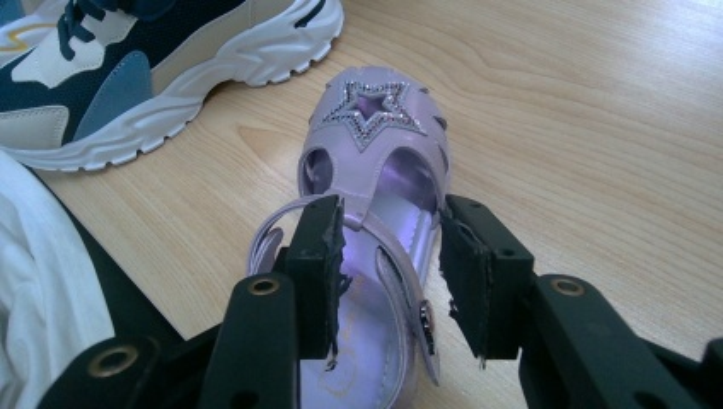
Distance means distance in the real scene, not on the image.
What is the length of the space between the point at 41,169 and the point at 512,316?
289 millimetres

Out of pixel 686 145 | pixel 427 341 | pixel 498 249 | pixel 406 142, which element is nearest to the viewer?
pixel 498 249

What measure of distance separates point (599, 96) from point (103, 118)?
27.8 centimetres

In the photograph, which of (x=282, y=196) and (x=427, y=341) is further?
(x=282, y=196)

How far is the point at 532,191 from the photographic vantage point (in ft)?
0.602

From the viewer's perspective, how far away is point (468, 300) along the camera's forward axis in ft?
0.278

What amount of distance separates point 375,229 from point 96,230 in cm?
18.6

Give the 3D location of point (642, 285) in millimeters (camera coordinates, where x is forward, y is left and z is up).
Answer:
(157, -120, -35)

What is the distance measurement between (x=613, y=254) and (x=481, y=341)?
0.122 metres

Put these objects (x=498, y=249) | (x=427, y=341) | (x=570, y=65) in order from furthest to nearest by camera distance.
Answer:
(x=570, y=65), (x=427, y=341), (x=498, y=249)

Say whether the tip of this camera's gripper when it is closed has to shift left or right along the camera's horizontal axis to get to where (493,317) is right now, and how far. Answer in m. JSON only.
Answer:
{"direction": "right", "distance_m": 0.018}

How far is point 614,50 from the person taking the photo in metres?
0.219

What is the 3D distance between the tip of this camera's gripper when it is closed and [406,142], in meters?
0.050

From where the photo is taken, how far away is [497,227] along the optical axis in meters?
0.084

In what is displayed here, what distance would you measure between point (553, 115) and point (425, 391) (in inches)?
6.21

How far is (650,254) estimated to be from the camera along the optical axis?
16.2 cm

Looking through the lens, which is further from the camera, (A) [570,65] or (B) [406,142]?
(A) [570,65]

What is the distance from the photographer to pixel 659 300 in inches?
6.02

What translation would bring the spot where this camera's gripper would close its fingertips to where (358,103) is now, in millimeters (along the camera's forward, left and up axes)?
(49, 10, 51)

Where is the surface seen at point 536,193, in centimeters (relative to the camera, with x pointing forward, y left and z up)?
(18.3, -8.7, 0.5)

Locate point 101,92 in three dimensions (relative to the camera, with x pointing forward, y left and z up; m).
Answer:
(0.197, 0.139, 0.060)

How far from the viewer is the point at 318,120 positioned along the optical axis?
168 mm

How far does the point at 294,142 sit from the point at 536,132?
0.444ft

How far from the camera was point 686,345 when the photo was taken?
0.144 meters

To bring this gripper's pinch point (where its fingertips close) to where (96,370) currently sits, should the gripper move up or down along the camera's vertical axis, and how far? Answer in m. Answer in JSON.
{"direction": "down", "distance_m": 0.017}

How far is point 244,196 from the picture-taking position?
205 mm

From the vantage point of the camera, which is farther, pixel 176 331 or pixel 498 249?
pixel 176 331
